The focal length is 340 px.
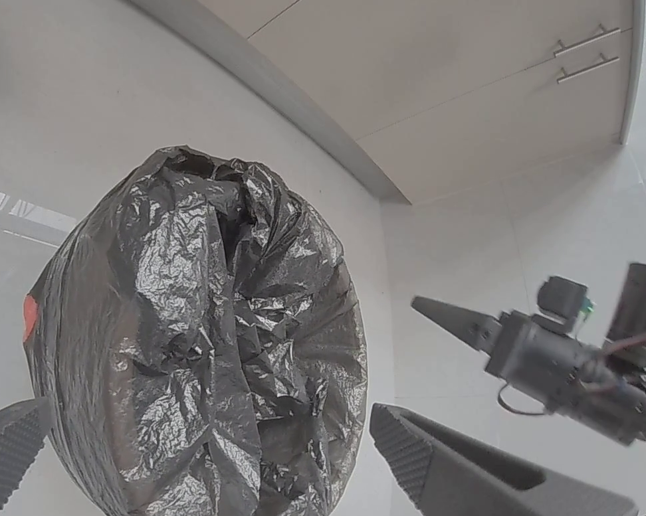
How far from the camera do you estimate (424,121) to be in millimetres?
793

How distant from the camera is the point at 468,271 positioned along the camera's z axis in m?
1.029

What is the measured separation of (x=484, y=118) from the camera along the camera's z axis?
0.785 metres

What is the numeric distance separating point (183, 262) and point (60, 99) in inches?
14.77

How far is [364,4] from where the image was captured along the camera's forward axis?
19.60 inches

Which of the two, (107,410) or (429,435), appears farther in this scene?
(107,410)

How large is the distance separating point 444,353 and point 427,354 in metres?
0.052

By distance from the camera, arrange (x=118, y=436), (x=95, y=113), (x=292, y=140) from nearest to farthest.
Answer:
(x=118, y=436) → (x=95, y=113) → (x=292, y=140)

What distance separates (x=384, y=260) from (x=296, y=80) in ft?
2.210

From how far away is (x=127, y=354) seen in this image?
0.396ft

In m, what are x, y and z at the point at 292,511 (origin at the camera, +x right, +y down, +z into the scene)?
(-0.008, 0.148, 0.181)

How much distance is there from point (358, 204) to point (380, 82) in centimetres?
44.8

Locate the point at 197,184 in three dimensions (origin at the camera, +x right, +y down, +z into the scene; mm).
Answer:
(-64, -38, 169)

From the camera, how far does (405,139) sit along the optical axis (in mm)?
859

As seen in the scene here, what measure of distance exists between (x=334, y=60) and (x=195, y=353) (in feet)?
2.065

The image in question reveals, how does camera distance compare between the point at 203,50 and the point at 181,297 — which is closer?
the point at 181,297

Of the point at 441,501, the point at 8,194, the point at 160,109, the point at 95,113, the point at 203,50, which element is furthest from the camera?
the point at 203,50

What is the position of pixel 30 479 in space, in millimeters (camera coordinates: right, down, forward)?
(-276, 242, 232)

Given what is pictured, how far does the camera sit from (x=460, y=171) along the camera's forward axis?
3.266 feet

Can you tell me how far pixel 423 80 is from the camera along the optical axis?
0.671m

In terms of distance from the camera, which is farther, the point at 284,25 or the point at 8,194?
the point at 284,25

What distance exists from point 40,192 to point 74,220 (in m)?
0.052

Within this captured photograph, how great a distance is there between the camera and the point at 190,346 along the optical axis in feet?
0.457
